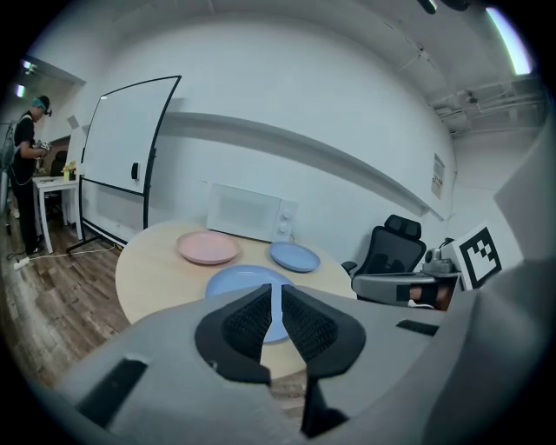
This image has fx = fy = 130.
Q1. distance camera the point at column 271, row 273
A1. Relative to the camera, the point at column 271, row 273 sits at a depth of 16.2 inches.

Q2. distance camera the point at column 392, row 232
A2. Relative to the camera, the point at column 392, row 232 sits at a depth of 39.1 inches.

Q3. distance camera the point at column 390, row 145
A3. Relative to the camera, the point at column 390, row 145 sits at a depth of 34.7 inches.

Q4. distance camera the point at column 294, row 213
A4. Relative to the camera, the point at column 294, row 213 sits at a depth of 26.4 inches.

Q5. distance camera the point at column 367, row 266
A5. Relative to the camera, the point at column 367, row 266 sits at a depth of 40.4 inches.

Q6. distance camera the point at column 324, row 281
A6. Relative to the camera, the point at column 324, row 281 sits at a depth of 18.5 inches.

